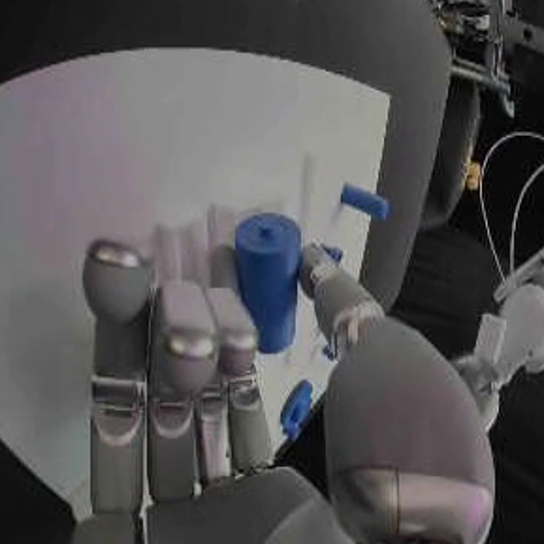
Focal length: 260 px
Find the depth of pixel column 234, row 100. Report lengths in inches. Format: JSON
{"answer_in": 4.9}
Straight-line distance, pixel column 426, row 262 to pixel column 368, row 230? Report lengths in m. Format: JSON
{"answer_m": 1.647}
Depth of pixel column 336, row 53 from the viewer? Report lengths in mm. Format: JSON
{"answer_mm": 174}
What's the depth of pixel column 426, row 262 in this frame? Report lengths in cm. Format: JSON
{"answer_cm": 165.0}
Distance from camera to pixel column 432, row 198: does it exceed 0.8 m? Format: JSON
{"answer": true}
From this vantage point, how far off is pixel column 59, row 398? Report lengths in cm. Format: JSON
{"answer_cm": 9.3}
